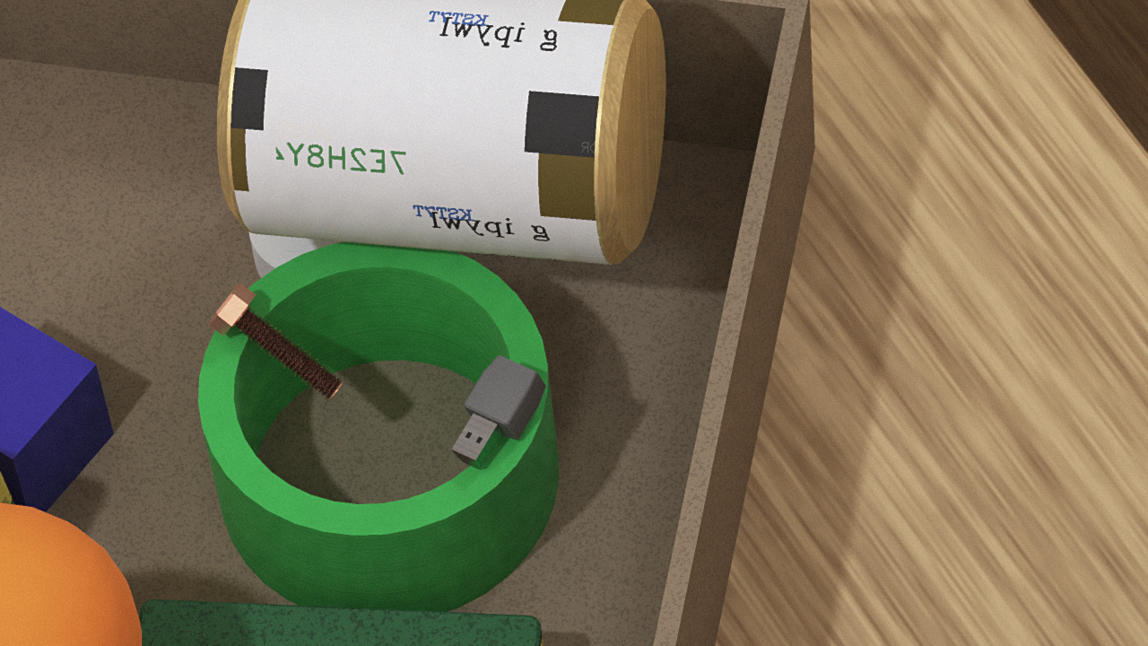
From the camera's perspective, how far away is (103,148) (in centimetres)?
153.7

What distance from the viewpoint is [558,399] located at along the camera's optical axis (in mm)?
1480

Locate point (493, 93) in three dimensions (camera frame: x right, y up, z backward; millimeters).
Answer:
(-21, 61, -1400)

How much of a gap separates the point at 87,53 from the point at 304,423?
0.465ft

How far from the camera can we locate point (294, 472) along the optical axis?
1473 millimetres

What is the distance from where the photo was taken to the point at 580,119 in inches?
54.90

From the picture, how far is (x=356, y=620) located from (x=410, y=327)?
0.101 m

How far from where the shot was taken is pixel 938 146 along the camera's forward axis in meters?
1.523

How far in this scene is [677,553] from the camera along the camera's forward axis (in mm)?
1368

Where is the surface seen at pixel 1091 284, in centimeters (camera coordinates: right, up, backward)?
(14.7, 1.1, -149.4)

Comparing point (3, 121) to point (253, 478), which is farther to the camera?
point (3, 121)

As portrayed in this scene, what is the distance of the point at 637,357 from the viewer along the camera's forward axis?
148.6 centimetres

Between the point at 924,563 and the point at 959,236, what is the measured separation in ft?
0.356

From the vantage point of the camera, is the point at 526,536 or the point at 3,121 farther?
the point at 3,121

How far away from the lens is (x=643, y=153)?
143.5cm

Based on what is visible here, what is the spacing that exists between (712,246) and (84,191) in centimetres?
18.4

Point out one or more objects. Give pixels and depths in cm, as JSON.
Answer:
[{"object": "plug", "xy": [498, 409], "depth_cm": 140.9}]

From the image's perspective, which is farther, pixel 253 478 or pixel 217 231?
pixel 217 231
